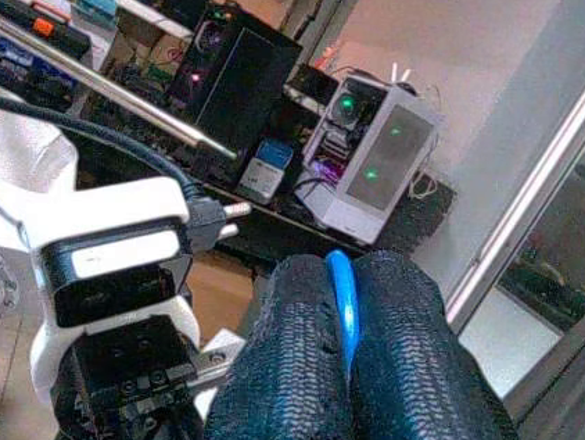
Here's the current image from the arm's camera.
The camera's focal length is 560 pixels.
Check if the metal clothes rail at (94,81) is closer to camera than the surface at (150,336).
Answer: No.
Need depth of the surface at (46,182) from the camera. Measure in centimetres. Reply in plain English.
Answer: The surface at (46,182) is at a depth of 87.9cm.
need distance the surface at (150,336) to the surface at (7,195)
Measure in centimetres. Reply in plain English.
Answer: The distance from the surface at (150,336) to the surface at (7,195) is 13.0cm.
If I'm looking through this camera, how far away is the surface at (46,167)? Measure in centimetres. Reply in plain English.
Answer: The distance between the lens and the surface at (46,167) is 87.4cm.
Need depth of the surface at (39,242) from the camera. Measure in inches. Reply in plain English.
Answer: From the viewpoint of this photo, the surface at (39,242) is 6.9in away.
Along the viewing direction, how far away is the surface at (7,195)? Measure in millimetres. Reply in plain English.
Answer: Relative to the camera, the surface at (7,195) sits at a depth of 283mm.
